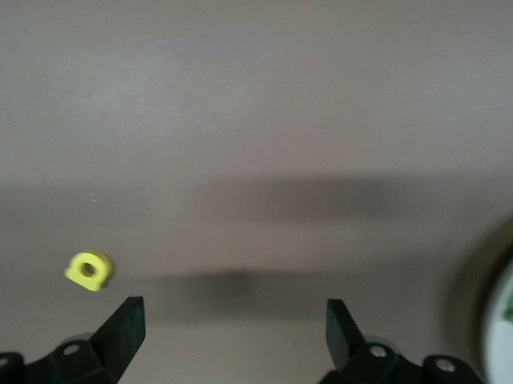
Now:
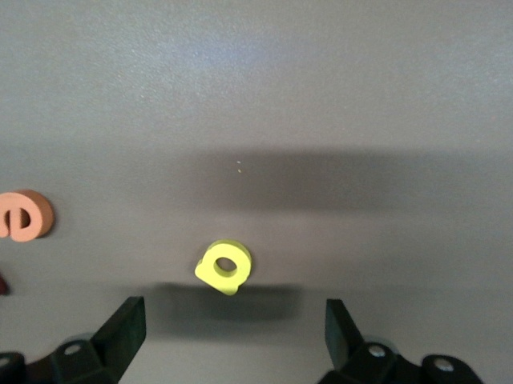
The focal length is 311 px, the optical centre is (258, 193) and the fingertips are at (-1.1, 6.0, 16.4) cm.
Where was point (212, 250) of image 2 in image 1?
[76, 258]
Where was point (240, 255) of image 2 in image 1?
[98, 261]
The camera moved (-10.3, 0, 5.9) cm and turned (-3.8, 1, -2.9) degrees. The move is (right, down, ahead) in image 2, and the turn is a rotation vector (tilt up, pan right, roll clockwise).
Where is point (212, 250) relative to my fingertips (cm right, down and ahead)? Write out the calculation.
Same point in image 1: (76, 258)
Lens distortion: small
Corrected for the turn = (76, 258) rotated by (3.8, -1, 2.9) degrees = (68, 228)
Disparity in x = 68 - 212 = -144 px
Pixels from centre = 68 - 258 = -190 px
Depth = (focal length * move right - pixels from centre * move ahead) / disparity = (311 * (-10.3) - (-190) * 5.9) / (-144) = (-3203.3 - (-1121)) / (-144) = -2082.3 / (-144) = 14.5 cm
Right of the camera = (x - centre x) * depth / focal length = (212 - 258) * 14.5 / 311 = -2.1 cm
Down from the camera = (y - centre y) * depth / focal length = (250 - 193) * 14.5 / 311 = 2.7 cm
Offset = (right, down, depth) - fingertips = (-2.1, 2.7, 14.5) - (-1.1, 6.0, 16.4) = (-1.0, -3.3, -1.9) cm
Between the fingers? no
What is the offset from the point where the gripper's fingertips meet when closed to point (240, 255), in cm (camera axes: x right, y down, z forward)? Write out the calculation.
Same point in image 1: (98, 261)
Lens distortion: small
Corrected for the turn = (98, 261) rotated by (3.8, -1, 2.9) degrees = (90, 232)
Disparity in x = 90 - 240 = -150 px
Pixels from centre = 90 - 258 = -168 px
Depth = (focal length * move right - pixels from centre * move ahead) / disparity = (311 * (-10.3) - (-168) * 5.9) / (-150) = (-3203.3 - (-991.2)) / (-150) = -2212.1 / (-150) = 14.7 cm
Right of the camera = (x - centre x) * depth / focal length = (240 - 258) * 14.7 / 311 = -0.9 cm
Down from the camera = (y - centre y) * depth / focal length = (255 - 193) * 14.7 / 311 = 2.9 cm
Offset = (right, down, depth) - fingertips = (-0.9, 2.9, 14.7) - (-1.1, 6.0, 16.4) = (0.2, -3.1, -1.7) cm
Between the fingers? no
